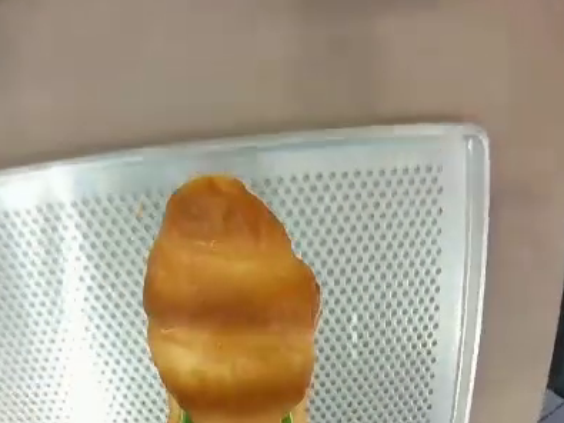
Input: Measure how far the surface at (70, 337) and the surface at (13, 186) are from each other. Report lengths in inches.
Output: 4.4 in
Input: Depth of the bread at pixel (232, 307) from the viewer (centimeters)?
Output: 11.1 cm
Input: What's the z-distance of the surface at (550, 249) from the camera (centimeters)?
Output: 35.7 cm
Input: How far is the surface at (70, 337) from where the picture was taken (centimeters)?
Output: 32.5 cm
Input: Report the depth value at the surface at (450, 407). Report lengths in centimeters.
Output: 37.6 cm
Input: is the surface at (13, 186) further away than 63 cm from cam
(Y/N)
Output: N
